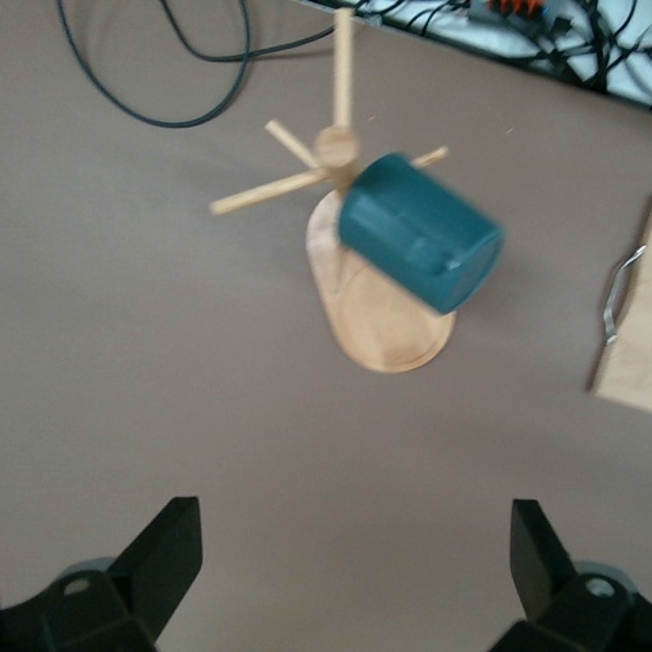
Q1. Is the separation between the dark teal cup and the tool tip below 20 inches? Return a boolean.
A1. true

